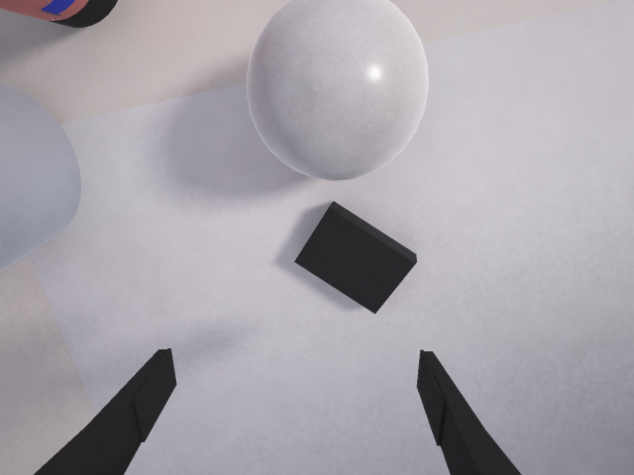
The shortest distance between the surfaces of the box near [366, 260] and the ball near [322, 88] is 2.1 centimetres.
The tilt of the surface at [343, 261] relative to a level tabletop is 0 deg.
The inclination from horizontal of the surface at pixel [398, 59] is 48 deg.
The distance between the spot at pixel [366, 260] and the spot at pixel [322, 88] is 9.4 centimetres.
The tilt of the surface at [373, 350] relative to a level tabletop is 0 deg.
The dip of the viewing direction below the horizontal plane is 68 deg.
